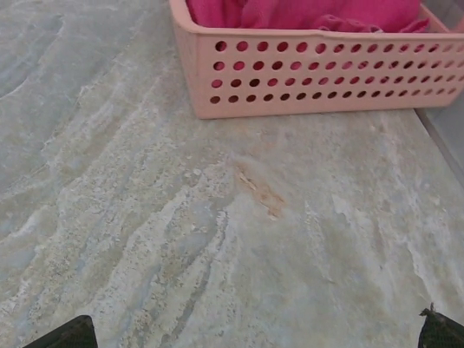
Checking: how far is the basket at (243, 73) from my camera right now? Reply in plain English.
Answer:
256 mm from the camera.
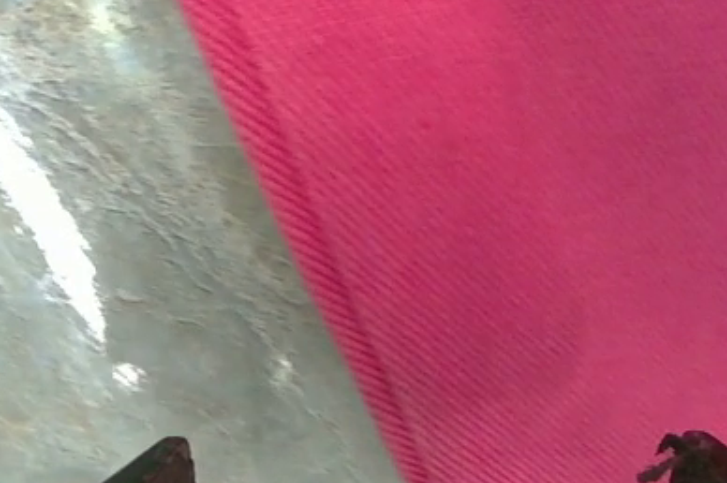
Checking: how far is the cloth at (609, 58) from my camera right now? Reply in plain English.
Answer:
105 mm from the camera.
